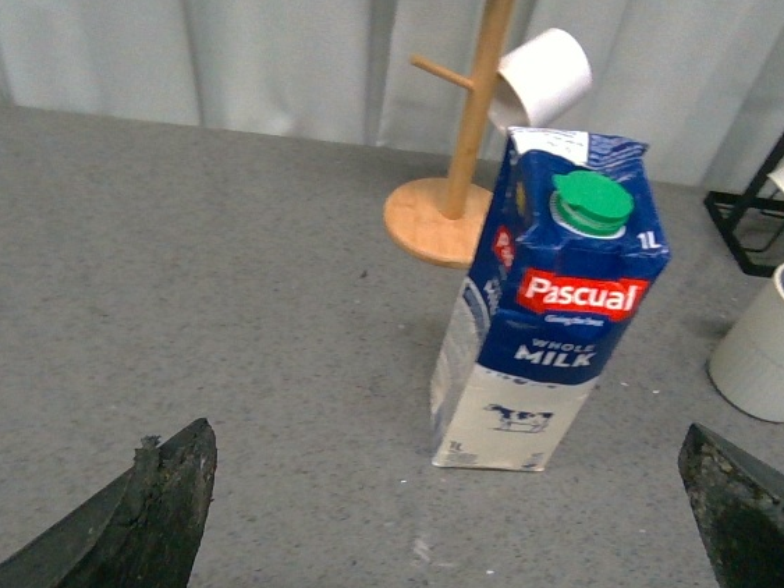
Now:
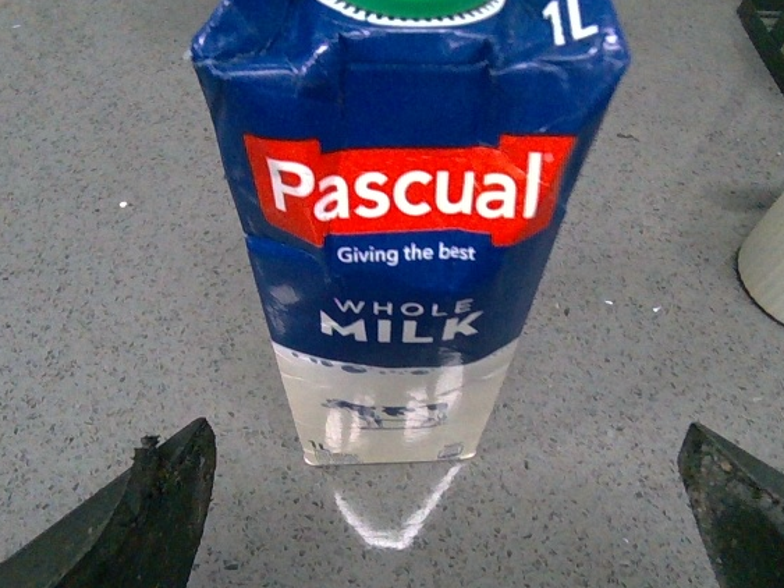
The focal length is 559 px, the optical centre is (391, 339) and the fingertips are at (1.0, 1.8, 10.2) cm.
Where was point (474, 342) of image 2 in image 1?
[585, 370]
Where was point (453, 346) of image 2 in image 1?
[575, 371]
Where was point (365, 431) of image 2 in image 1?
[496, 432]
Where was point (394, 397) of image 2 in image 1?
[529, 404]
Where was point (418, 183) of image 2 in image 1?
[584, 292]
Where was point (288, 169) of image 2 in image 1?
[540, 281]
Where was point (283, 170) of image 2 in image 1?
[538, 282]
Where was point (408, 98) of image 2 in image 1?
[588, 261]
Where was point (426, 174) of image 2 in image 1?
[588, 289]
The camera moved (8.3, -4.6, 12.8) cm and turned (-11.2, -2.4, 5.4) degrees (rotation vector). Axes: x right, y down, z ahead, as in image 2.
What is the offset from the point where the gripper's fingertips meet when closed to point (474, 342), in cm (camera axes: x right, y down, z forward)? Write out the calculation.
Match in image 1: (585, 370)
Lens distortion: small
Corrected for the turn = (585, 370) rotated by (11.2, 2.4, -5.4) degrees = (611, 240)
Disparity in x = 611 - 474 = 137 px
Pixels from centre = 611 - 391 = 220 px
Depth = (focal length · move right - pixels from centre · move ahead) / disparity = (559 · 8.3 - 220 · 12.8) / 137 = (4639.7 - 2816) / 137 = 1823.7 / 137 = 13.3 cm
Right of the camera = (x - centre x) · depth / focal length = (474 - 391) · 13.3 / 559 = 2.0 cm
Down from the camera = (y - centre y) · depth / focal length = (342 - 339) · 13.3 / 559 = 0.1 cm
Offset = (right, down, depth) - fingertips = (2.0, 0.1, 13.3) - (1.0, 1.8, 10.2) = (1.0, -1.7, 3.1) cm
If I closed now, would that point be between the fingertips? no
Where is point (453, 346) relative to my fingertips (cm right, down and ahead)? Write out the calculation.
Match in image 1: (575, 371)
Lens distortion: small
Corrected for the turn = (575, 371) rotated by (11.2, 2.4, -5.4) degrees = (601, 242)
Disparity in x = 601 - 453 = 148 px
Pixels from centre = 601 - 391 = 210 px
Depth = (focal length · move right - pixels from centre · move ahead) / disparity = (559 · 8.3 - 210 · 12.8) / 148 = (4639.7 - 2688) / 148 = 1951.7 / 148 = 13.2 cm
Right of the camera = (x - centre x) · depth / focal length = (453 - 391) · 13.2 / 559 = 1.5 cm
Down from the camera = (y - centre y) · depth / focal length = (346 - 339) · 13.2 / 559 = 0.2 cm
Offset = (right, down, depth) - fingertips = (1.5, 0.2, 13.2) - (1.0, 1.8, 10.2) = (0.5, -1.6, 3.0) cm
If I closed now, would that point be between the fingertips? no
